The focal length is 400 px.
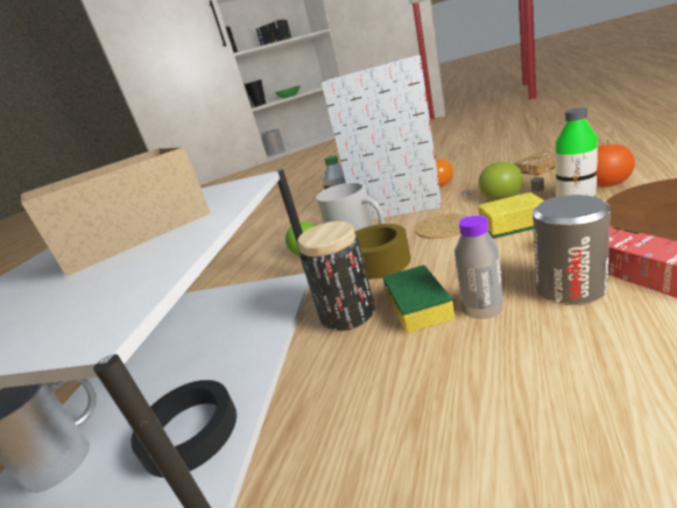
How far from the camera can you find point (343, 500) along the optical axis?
327mm

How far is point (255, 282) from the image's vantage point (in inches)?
27.66

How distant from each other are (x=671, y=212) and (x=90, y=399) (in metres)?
0.805

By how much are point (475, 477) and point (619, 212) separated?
482 mm

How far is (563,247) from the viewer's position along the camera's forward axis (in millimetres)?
439

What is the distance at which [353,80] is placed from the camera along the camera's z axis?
0.737m

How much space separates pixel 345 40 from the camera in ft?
5.671

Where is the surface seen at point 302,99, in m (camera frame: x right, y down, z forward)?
(-0.179, -0.757, 1.969)

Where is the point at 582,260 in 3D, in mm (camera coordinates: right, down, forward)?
(261, 7, 438)

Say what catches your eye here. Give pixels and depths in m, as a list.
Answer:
- jar (337, 275): 0.489 m
- sponge (509, 214): 0.638 m
- mug (34, 432): 0.379 m
- box (537, 163): 0.847 m

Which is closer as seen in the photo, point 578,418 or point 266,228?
point 578,418

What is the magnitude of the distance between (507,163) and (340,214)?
0.325 m

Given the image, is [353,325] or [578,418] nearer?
[578,418]

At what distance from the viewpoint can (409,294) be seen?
0.512 m

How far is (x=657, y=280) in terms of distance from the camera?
45.1 centimetres

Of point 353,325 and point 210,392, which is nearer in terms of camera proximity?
point 210,392

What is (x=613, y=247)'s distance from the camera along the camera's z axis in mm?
483

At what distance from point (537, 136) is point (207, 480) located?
111.6 cm
